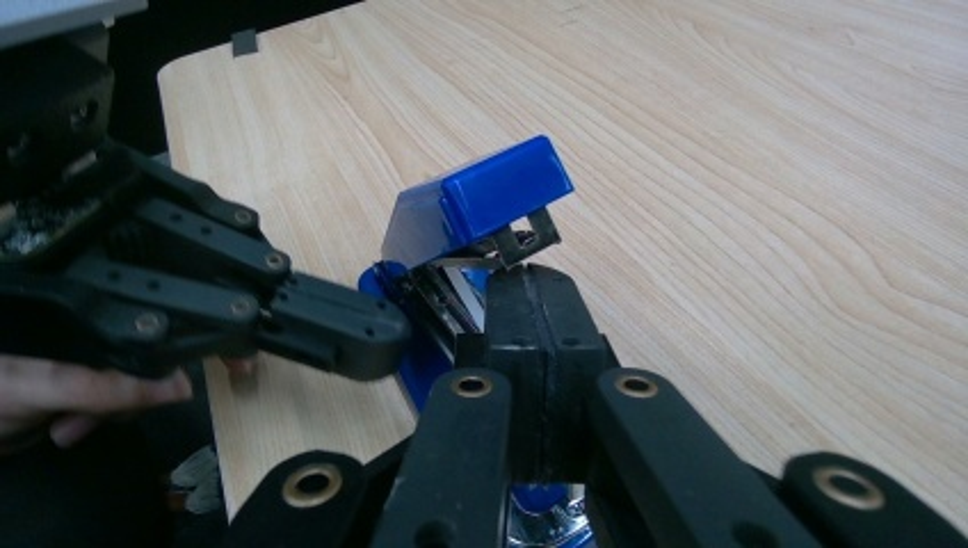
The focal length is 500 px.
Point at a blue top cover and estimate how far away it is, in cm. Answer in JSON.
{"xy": [469, 202], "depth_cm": 9.5}
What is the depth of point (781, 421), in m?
0.16
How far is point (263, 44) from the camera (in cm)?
41.0
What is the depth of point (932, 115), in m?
0.25
